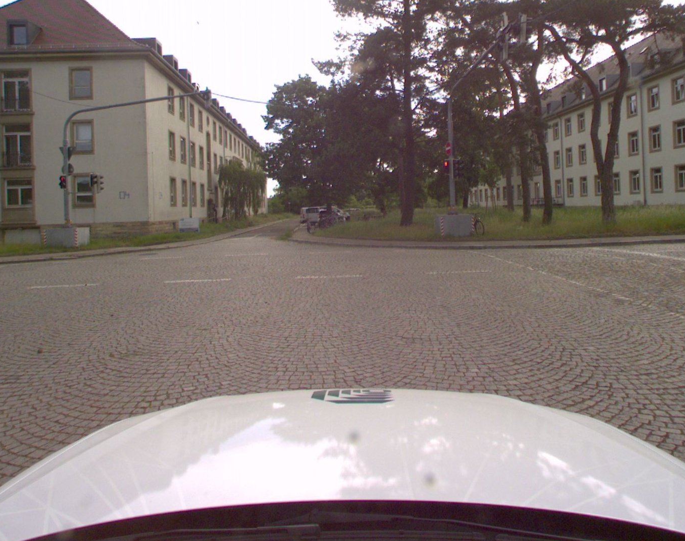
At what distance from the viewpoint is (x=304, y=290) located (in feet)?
30.8

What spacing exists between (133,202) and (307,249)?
17.4 meters

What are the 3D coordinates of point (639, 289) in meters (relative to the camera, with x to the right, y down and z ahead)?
(5.26, 0.30, 8.74)

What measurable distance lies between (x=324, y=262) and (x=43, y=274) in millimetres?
7681

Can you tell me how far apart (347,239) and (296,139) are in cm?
1730

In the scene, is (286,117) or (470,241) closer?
(470,241)

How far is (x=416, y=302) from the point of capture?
8.07m

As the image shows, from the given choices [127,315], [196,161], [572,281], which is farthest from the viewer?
[196,161]

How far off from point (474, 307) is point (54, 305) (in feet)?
23.5

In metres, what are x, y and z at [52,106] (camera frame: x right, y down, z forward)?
(-18.80, -10.47, 30.54)

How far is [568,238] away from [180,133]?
3062 cm

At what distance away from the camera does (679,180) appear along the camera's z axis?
38542mm

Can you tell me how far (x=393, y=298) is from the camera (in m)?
8.44

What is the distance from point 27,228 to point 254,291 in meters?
29.0

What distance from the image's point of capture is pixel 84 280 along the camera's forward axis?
39.6 feet

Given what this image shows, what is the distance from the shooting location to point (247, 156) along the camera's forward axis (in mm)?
71879

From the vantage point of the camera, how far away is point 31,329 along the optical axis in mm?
7024

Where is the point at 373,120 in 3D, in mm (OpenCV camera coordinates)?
(1525, -7477, 23878)

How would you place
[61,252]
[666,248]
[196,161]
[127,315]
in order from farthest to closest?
1. [196,161]
2. [61,252]
3. [666,248]
4. [127,315]

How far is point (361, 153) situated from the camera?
24.1 m

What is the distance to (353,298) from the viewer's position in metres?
8.47

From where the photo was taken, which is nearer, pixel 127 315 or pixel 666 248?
pixel 127 315

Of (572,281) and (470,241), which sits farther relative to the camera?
(470,241)
